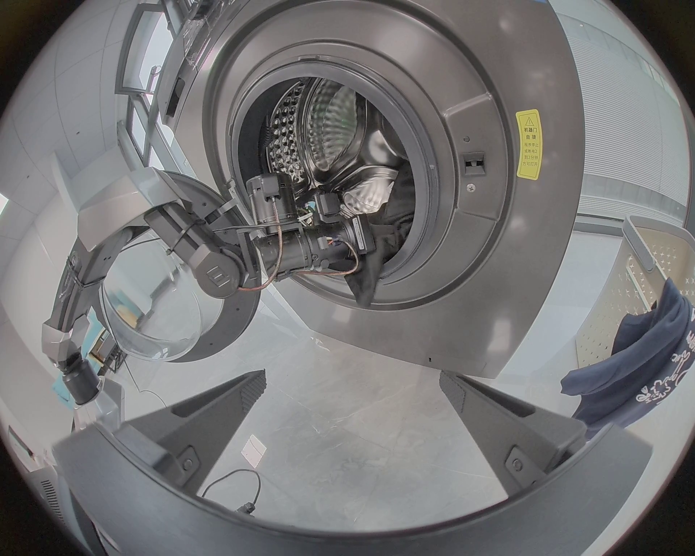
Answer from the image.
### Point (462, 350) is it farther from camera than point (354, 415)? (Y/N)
N

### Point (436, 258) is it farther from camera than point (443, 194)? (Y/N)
Y

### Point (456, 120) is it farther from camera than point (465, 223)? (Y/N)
N

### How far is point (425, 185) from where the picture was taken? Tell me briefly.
The photo places point (425, 185) at a depth of 6.2 inches.

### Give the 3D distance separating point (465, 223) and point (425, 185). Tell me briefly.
The distance of point (465, 223) from point (425, 185) is about 2.2 inches.

